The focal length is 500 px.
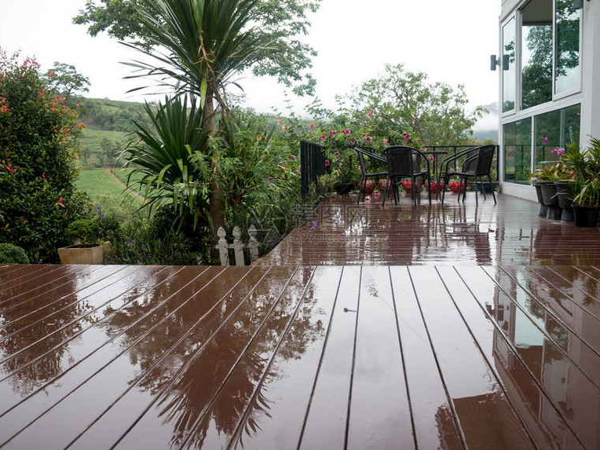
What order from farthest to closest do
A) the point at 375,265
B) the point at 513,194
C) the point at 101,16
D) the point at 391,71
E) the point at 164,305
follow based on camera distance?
the point at 391,71 > the point at 101,16 > the point at 513,194 > the point at 375,265 > the point at 164,305

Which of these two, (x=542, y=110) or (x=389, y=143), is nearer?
(x=542, y=110)

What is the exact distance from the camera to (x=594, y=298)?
7.22 ft

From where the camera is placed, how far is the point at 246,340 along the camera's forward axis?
1807mm

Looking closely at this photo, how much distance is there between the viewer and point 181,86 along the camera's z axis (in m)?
5.00

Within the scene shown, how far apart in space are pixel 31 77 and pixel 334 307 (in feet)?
18.5

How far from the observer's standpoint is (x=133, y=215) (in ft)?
19.3

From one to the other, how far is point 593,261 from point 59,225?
579cm

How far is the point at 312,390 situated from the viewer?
55.5 inches

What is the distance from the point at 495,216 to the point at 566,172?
2.77 ft

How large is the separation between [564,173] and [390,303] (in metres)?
3.73

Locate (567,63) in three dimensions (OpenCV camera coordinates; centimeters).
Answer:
(326, -197, 600)

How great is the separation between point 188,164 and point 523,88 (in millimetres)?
5589

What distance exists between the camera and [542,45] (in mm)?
6981

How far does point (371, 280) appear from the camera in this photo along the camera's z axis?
2.63m

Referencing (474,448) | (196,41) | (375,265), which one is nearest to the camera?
(474,448)

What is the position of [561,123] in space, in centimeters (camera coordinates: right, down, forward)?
(330, -128, 622)

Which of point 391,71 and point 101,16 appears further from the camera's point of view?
point 391,71

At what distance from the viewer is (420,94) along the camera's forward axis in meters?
15.5

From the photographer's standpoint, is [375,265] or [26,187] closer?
[375,265]

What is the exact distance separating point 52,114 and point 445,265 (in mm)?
5389

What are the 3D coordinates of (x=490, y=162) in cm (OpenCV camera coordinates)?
(259, -84, 672)

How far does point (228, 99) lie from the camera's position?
17.1 ft
